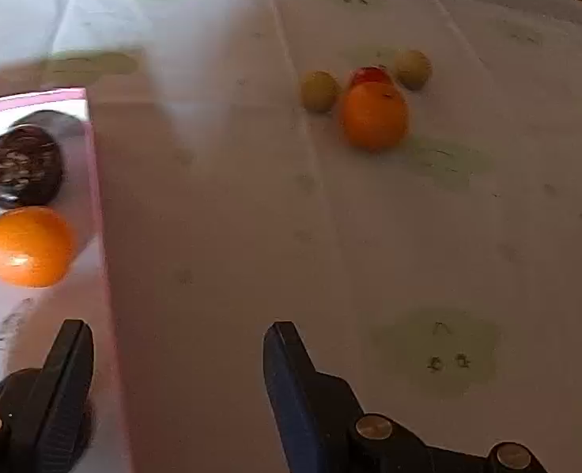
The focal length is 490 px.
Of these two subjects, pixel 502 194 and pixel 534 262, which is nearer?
pixel 534 262

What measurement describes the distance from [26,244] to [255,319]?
0.097 m

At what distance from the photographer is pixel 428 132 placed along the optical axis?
0.978 feet

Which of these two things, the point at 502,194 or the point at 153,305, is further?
the point at 502,194

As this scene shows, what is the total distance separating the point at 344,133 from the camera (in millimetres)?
279

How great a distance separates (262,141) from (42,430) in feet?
0.695

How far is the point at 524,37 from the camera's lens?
0.415 meters

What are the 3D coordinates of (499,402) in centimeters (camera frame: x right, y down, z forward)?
(9.9, 7.5, 20.0)

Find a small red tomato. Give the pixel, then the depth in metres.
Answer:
(370, 77), 0.284 metres

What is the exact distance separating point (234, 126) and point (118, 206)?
83 mm

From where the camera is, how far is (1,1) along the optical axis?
1.023ft

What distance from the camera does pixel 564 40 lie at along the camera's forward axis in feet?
1.439

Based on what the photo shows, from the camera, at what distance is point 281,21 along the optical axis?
34.1 cm

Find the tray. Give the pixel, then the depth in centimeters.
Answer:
[69,304], 18.4 centimeters

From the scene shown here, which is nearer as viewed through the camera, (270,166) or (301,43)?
(270,166)

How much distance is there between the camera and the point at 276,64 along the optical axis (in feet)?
1.006

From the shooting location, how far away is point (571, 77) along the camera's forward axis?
0.392m

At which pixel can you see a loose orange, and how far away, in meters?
[374,116], 0.254 meters

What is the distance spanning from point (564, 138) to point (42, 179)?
1.173 feet

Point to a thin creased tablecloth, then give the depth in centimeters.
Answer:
[457, 247], 24.7 centimeters

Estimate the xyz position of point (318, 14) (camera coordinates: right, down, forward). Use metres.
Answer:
(0.028, -0.173, 0.357)
